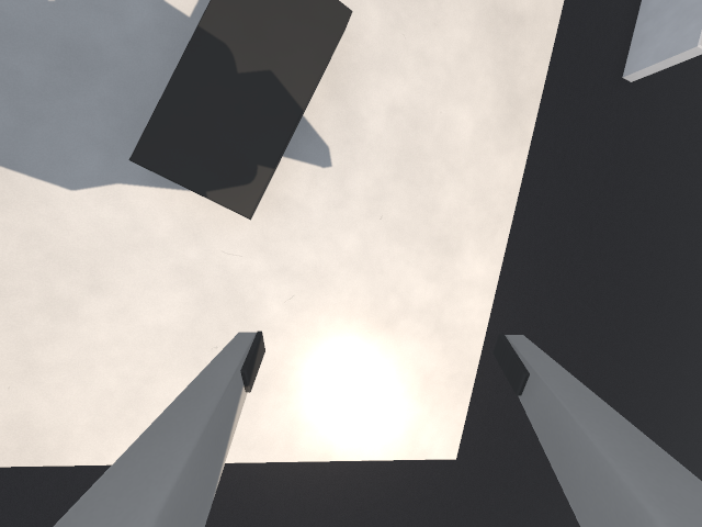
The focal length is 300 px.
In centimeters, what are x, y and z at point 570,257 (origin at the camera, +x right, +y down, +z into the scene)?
(93.1, -2.6, 127.2)

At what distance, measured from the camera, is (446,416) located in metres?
0.275

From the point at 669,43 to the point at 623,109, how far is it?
227mm

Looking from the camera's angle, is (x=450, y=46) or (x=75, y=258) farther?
(x=450, y=46)

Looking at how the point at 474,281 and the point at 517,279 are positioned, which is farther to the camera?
the point at 517,279

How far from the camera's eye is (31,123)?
17.1 centimetres

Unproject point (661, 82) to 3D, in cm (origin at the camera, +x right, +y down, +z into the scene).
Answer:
(134.9, -78.3, 130.4)

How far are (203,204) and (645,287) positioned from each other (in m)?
1.935

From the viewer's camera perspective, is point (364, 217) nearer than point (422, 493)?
Yes

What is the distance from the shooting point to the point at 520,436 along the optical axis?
4.290ft

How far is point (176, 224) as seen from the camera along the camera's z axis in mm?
197

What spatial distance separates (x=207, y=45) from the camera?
17.1 cm

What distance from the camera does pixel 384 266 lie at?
0.241m

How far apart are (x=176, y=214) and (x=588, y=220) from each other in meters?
1.565

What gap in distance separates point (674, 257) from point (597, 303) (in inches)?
20.40

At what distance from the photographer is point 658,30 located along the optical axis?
1.141m

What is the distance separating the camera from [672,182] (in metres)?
1.394
